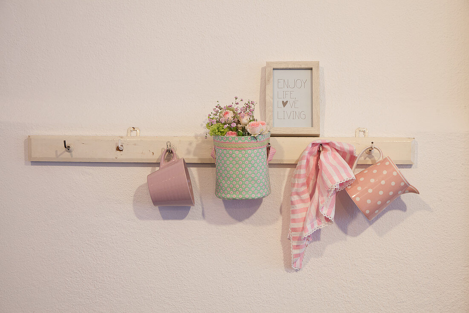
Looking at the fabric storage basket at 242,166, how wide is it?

13.1cm

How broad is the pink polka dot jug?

12.0cm

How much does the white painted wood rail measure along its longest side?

90.1cm

